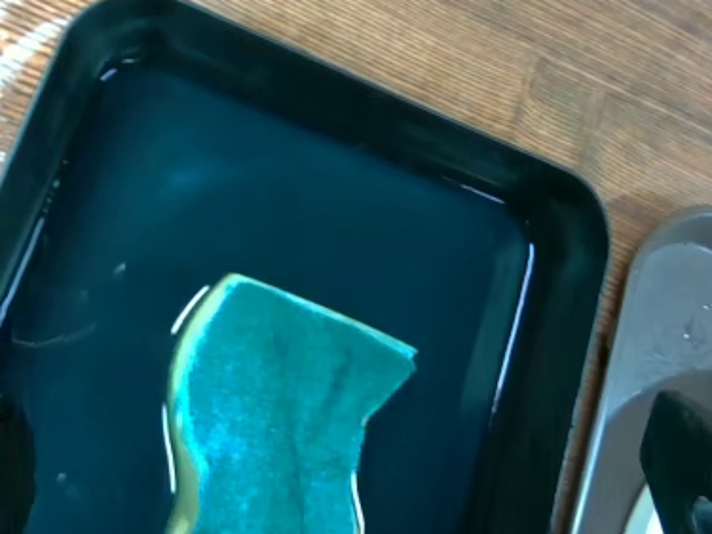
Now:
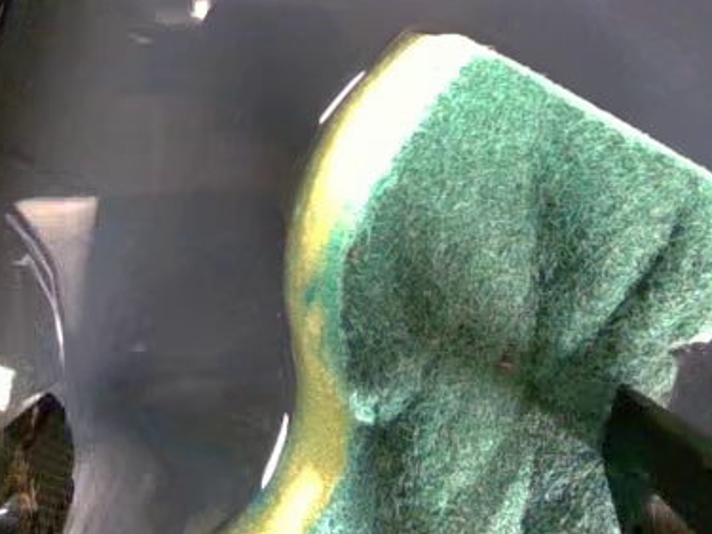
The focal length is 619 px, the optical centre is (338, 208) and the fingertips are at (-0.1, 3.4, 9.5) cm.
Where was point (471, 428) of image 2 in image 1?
[256, 462]
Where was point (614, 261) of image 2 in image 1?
[319, 370]
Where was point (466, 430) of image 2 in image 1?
[253, 463]
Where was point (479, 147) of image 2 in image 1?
[245, 322]
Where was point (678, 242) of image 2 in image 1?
[349, 359]
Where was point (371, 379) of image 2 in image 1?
[203, 437]
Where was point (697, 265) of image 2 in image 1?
[360, 370]
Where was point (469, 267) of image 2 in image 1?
[246, 376]
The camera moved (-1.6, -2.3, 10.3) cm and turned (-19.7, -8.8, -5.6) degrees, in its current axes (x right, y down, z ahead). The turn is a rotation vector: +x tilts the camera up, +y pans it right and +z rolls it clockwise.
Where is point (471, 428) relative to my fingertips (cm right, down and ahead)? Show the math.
Match in image 1: (256, 462)
Lens distortion: small
With the camera's turn undone = (256, 462) rotated by (19.7, 8.8, 5.6) degrees = (342, 231)
Shift in y = 231 - 428 = -197 px
Pixels from centre = 231 - 208 = 23 px
Depth = (focal length · move down - pixels from centre · move ahead) / shift = (619 · (-2.3) - 23 · 10.3) / (-197) = (-1423.7 - 236.9) / (-197) = -1660.6 / (-197) = 8.4 cm
Right of the camera = (x - centre x) · depth / focal length = (471 - 338) · 8.4 / 619 = 1.8 cm
Down from the camera = (y - centre y) · depth / focal length = (428 - 208) · 8.4 / 619 = 3.0 cm
From the fingertips = (right, down, depth) - fingertips = (1.8, 3.0, 8.4) - (-0.1, 3.4, 9.5) = (1.9, -0.4, -1.1) cm
If I closed now, would that point be between the fingertips? yes
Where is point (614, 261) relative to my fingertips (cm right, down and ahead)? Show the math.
Match in image 1: (319, 370)
Lens distortion: small
With the camera's turn undone = (319, 370) rotated by (19.7, 8.8, 5.6) degrees = (409, 156)
Shift in x = 409 - 614 = -205 px
Pixels from centre = 409 - 338 = 71 px
Depth = (focal length · move right - pixels from centre · move ahead) / shift = (619 · (-1.6) - 71 · 10.3) / (-205) = (-990.4 - 731.3) / (-205) = -1721.7 / (-205) = 8.4 cm
Right of the camera = (x - centre x) · depth / focal length = (614 - 338) · 8.4 / 619 = 3.7 cm
Down from the camera = (y - centre y) · depth / focal length = (261 - 208) · 8.4 / 619 = 0.7 cm
From the fingertips = (right, down, depth) - fingertips = (3.7, 0.7, 8.4) - (-0.1, 3.4, 9.5) = (3.8, -2.7, -1.1) cm
If I closed now, would that point be between the fingertips? no
